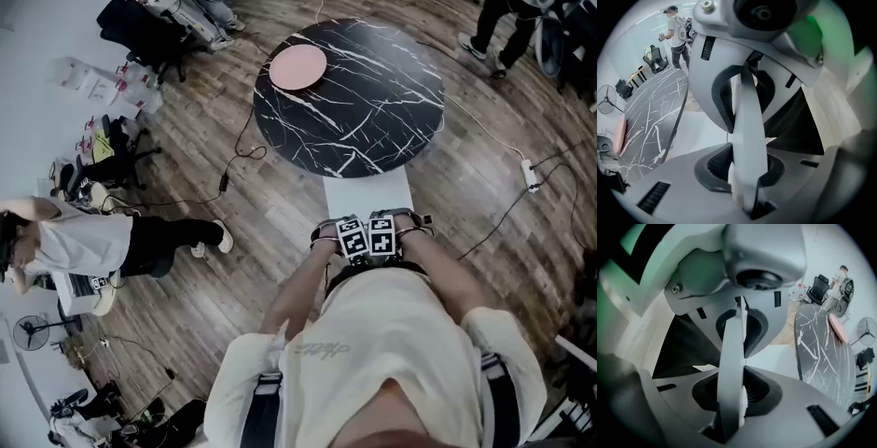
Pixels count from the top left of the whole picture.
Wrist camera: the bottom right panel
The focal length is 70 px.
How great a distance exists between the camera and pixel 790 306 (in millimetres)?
1380

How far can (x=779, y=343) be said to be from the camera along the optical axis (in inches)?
36.34

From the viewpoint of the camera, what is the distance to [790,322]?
1.12 metres
